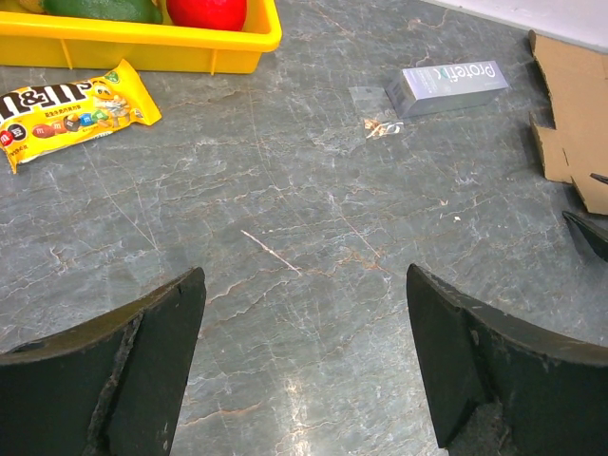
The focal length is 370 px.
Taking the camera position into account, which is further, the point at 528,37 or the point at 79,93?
the point at 528,37

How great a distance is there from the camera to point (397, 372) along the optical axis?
35.2cm

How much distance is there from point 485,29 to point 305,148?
1.361 feet

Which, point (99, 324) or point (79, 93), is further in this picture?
point (79, 93)

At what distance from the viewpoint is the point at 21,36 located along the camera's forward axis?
0.942ft

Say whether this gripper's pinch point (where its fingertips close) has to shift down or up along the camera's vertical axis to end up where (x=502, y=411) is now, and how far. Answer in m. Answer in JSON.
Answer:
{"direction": "down", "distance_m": 0.019}

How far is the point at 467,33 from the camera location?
0.568 meters

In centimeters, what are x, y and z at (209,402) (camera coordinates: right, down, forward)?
(-7.9, 13.6, 29.1)

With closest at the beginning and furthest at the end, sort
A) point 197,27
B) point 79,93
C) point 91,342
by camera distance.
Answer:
point 91,342, point 79,93, point 197,27

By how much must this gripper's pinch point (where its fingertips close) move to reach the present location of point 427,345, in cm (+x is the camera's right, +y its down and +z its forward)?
(4.1, 1.9, -2.7)

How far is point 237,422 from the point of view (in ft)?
0.962

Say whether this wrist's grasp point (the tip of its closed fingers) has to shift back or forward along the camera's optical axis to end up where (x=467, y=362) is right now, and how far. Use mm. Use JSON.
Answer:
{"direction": "back", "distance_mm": 57}

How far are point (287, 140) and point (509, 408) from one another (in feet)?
1.150

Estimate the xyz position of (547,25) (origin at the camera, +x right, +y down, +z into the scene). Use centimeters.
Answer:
(42.3, -36.2, 65.6)

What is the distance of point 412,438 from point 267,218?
0.798 ft

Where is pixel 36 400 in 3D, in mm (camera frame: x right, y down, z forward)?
(-43, 27, 58)

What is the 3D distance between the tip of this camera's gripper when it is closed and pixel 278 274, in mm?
198

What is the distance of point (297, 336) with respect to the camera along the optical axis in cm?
33.1

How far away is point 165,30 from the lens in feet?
1.019

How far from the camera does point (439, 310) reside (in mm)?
112

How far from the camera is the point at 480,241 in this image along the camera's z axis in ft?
1.446

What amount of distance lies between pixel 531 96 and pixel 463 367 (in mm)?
616

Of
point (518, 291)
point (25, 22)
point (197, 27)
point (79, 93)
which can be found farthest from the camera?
point (518, 291)

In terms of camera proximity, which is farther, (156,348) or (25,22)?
(25,22)

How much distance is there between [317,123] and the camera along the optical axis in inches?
16.30

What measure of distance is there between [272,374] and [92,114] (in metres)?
0.265

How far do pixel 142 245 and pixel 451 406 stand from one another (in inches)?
10.92
